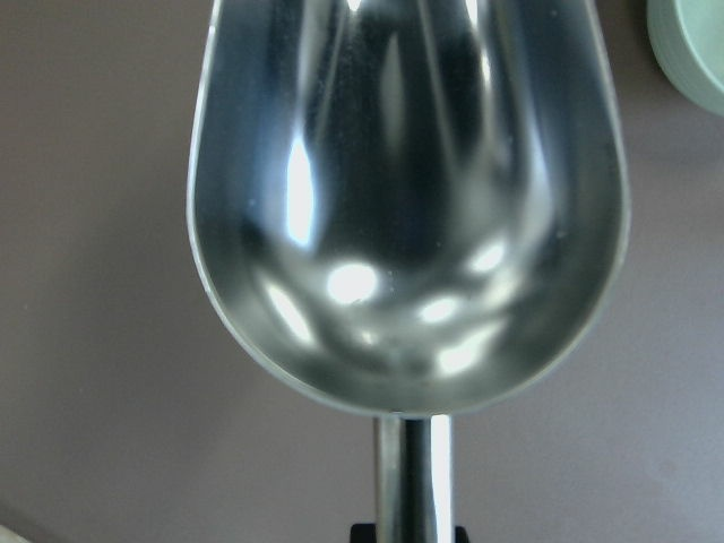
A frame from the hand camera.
- the point at (689, 454) range from camera (m): 0.32
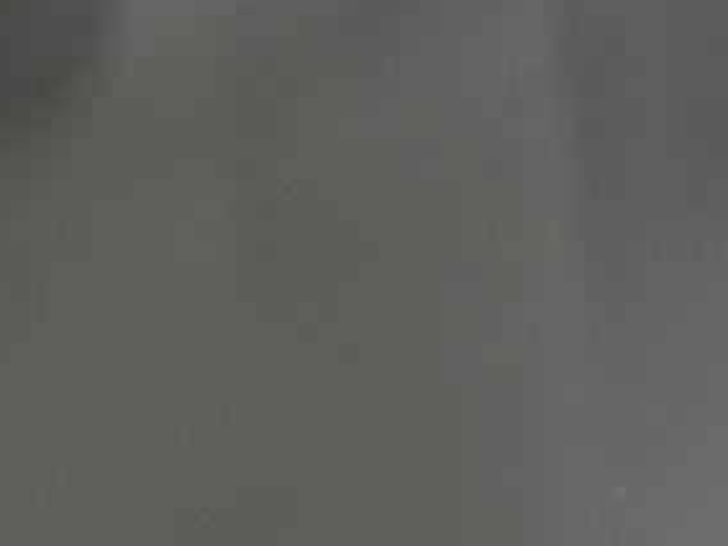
- the point at (47, 319) range from camera (m): 0.36
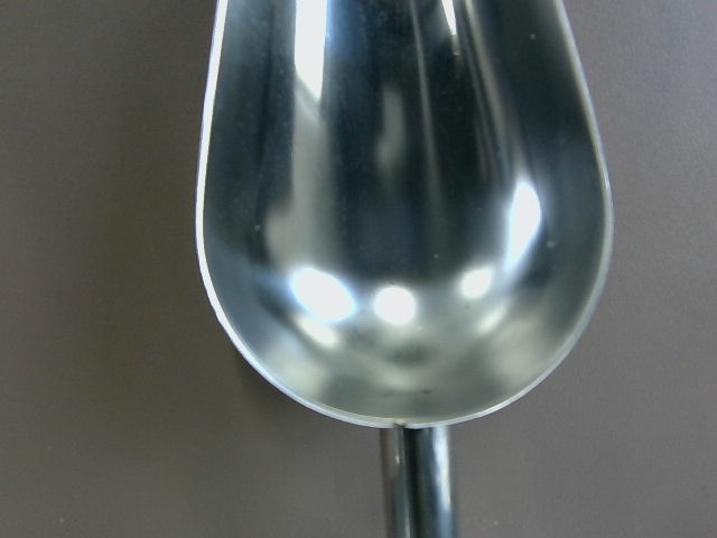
- the point at (264, 206) range from camera (m): 0.14
